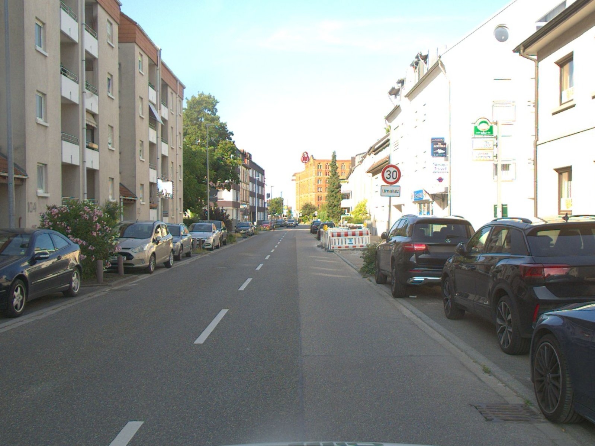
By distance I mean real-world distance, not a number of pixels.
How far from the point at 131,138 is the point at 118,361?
110ft

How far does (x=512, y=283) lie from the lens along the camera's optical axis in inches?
269

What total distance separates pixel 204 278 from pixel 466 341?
985 centimetres

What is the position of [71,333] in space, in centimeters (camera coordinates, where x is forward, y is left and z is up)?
(859, 321, -150)

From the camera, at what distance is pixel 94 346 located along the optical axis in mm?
7610

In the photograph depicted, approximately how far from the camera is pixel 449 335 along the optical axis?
8121 mm

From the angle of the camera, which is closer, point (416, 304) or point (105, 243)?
point (416, 304)

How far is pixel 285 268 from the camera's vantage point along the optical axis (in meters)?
19.4

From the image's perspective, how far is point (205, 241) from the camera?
3278 cm

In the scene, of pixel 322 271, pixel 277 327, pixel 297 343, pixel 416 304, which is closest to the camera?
pixel 297 343

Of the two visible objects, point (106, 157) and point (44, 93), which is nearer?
point (44, 93)

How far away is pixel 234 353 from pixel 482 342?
313 cm

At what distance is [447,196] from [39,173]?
19449mm

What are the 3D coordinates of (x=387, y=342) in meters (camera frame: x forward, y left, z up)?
(7.72, -1.16, -1.47)

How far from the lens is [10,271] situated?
387 inches

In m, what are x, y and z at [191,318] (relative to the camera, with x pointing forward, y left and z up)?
(9.59, 1.68, -1.45)

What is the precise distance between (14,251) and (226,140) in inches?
2566

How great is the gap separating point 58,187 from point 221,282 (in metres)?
14.0

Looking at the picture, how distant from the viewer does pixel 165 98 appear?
48.4 metres

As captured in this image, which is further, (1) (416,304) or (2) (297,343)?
(1) (416,304)

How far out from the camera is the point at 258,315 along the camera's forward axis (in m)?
9.79

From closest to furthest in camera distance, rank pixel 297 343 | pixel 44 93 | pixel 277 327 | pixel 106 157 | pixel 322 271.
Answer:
pixel 297 343
pixel 277 327
pixel 322 271
pixel 44 93
pixel 106 157

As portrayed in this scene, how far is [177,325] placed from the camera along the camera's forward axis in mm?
8866
